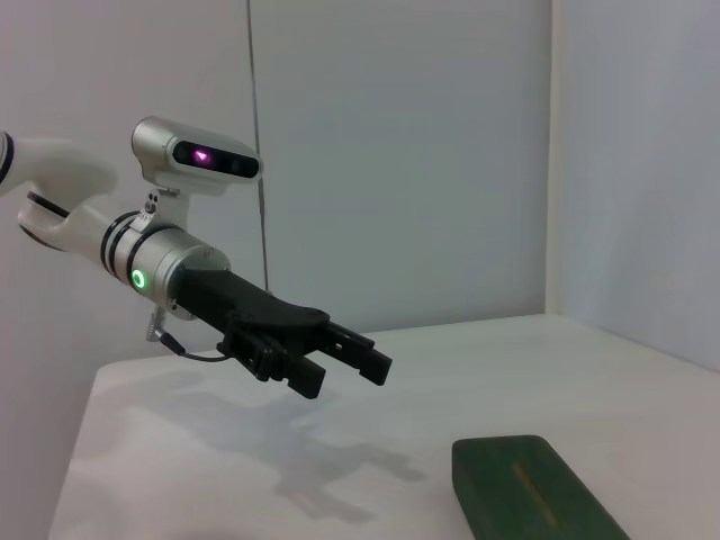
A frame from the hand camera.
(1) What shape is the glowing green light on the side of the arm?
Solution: A small round ring
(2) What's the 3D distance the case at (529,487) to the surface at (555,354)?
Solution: It comes to 38.4cm.
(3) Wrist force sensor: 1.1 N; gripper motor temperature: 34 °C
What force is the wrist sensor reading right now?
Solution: The wrist force sensor is reading 1.1 N.
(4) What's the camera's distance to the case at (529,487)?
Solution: The camera is 41.6cm from the case at (529,487).
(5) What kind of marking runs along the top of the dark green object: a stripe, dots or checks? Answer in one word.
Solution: Stripe
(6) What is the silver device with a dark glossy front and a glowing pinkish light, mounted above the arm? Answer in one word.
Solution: Camera
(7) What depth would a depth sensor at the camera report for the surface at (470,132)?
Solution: I'd say 88.8cm.
